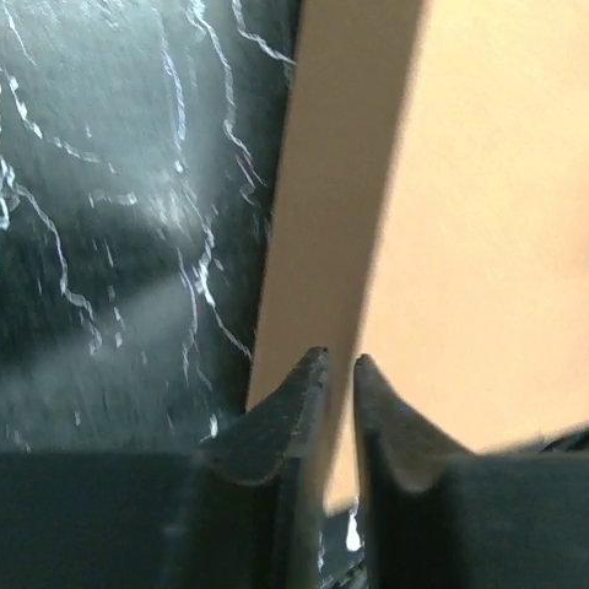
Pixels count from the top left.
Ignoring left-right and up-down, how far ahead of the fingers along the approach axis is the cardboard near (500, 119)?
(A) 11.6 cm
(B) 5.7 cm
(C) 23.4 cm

B

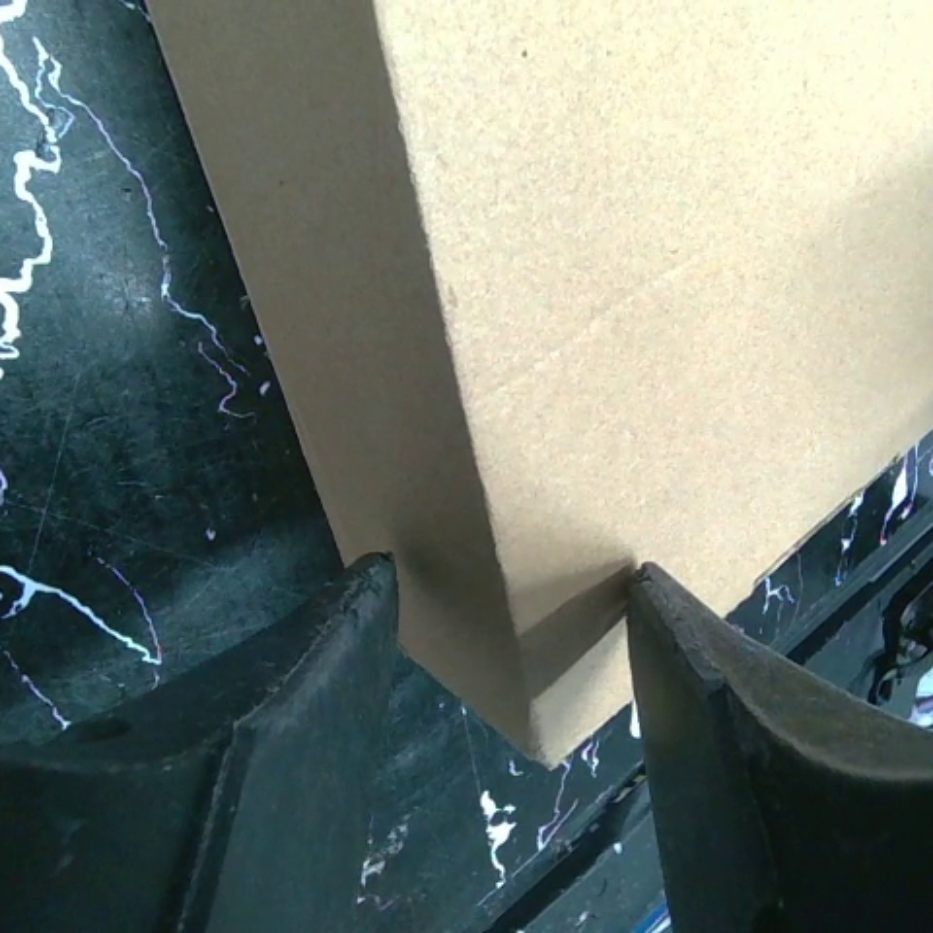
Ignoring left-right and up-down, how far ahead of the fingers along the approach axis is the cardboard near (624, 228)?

2.0 cm.

